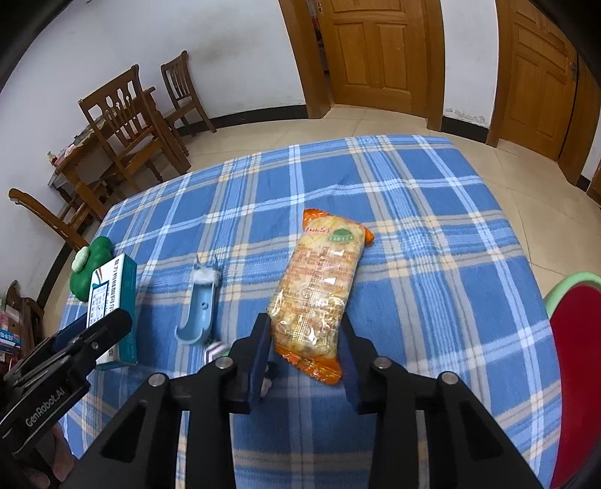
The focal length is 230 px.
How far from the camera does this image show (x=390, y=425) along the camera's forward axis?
48 mm

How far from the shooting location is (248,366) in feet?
0.259

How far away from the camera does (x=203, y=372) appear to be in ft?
0.231

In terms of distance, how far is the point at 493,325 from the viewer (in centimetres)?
10.4

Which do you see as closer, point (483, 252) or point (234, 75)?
point (483, 252)

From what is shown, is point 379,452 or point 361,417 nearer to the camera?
point 379,452

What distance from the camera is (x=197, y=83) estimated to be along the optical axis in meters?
1.477

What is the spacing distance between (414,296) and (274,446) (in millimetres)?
123

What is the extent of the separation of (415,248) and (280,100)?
1875 millimetres

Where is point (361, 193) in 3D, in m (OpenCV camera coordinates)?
(0.053, -0.059, 0.189)

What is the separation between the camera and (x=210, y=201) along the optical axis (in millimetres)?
232

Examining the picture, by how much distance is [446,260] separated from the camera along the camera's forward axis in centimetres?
13.8

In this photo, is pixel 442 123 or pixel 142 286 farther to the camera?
pixel 442 123

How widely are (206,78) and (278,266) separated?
2.196 metres

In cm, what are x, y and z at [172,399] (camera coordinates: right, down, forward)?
(-4.5, 4.8, 6.1)

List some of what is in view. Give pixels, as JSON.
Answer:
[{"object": "orange-ended clear plastic snack packet", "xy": [319, 293]}]

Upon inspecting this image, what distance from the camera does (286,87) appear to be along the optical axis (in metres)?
1.382

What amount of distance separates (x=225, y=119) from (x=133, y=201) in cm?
200.2
